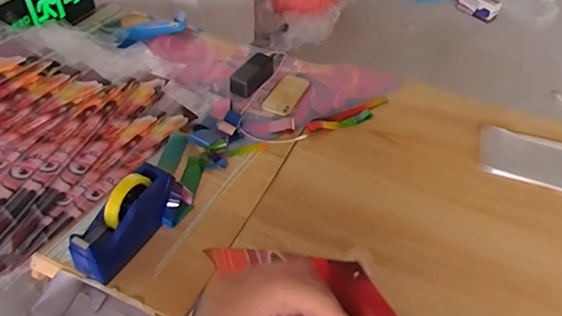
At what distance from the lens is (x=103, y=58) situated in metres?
1.059

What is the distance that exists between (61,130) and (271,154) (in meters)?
0.430

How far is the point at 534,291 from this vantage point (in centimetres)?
81.2

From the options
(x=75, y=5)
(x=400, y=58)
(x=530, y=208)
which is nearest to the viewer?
(x=530, y=208)

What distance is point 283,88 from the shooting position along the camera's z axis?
3.729 ft

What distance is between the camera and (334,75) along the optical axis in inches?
46.73

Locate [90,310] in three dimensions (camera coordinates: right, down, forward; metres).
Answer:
(-0.352, 0.283, 0.841)

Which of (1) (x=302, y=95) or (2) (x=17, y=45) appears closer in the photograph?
(2) (x=17, y=45)

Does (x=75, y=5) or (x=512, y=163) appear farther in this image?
(x=75, y=5)

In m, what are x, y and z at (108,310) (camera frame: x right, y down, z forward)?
(-0.318, 0.282, 0.839)

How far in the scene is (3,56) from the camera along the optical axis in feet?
2.968

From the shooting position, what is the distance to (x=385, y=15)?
242.1 cm

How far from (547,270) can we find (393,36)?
1709 millimetres

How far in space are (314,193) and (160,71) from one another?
1.663ft

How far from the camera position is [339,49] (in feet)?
7.260

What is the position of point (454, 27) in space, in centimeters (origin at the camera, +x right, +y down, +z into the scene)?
(91.5, -69.1, 240.1)

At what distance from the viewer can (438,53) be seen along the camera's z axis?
7.474 feet

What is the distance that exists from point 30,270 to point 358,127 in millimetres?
986

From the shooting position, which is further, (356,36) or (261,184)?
(356,36)

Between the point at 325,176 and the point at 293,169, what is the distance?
2.71 inches

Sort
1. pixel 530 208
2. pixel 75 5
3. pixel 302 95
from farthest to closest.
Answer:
pixel 75 5 → pixel 302 95 → pixel 530 208

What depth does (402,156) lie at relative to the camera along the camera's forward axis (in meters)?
1.005
